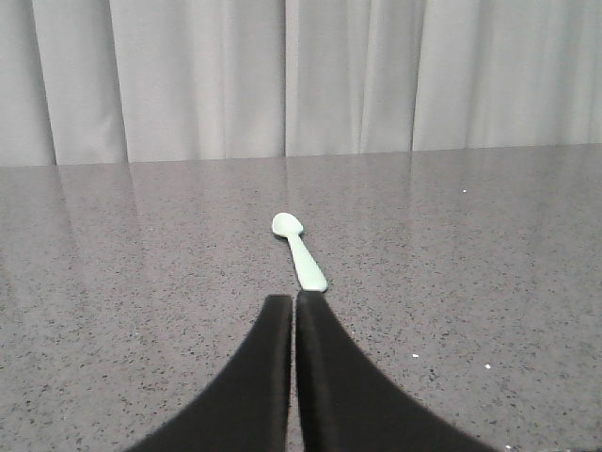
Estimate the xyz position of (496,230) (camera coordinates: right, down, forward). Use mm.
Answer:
(217, 23, 502)

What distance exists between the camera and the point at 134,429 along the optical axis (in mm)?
257

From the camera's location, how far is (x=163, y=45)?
2.489 feet

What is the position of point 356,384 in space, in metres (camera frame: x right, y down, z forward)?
(0.011, 0.029, 0.079)

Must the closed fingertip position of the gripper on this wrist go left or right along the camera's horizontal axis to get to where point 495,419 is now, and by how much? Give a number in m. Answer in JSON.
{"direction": "right", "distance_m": 0.110}

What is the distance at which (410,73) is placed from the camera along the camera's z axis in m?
0.812

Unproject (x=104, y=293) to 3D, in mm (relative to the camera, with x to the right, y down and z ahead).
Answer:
(-155, 71, 396)

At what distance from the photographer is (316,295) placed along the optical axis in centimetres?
12.1

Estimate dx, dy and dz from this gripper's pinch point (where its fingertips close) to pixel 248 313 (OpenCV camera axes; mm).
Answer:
(-32, 50, 241)

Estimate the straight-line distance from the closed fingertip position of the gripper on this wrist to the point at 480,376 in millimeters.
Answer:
217

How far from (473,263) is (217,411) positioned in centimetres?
40.4

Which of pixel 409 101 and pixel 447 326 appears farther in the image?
pixel 409 101

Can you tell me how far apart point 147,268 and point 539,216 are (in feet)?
1.407

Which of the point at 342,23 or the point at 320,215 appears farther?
the point at 342,23

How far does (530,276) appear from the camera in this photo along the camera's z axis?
0.406 metres

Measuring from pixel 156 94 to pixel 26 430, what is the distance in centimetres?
61.3

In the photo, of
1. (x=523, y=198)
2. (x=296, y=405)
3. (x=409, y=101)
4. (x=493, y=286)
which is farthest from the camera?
(x=409, y=101)

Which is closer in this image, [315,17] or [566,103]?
[315,17]

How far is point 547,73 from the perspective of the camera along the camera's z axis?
0.827m

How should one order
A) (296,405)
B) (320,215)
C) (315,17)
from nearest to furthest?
(296,405)
(320,215)
(315,17)

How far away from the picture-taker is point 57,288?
405 mm

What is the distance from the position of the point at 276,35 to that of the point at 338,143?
0.212m

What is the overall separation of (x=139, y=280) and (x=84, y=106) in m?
0.474

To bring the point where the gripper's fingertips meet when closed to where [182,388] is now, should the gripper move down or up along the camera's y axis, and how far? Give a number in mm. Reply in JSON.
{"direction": "down", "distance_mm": 78}

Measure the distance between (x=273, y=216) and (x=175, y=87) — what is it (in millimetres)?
356

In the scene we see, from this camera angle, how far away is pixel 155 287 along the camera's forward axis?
403 mm

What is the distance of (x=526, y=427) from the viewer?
25.2cm
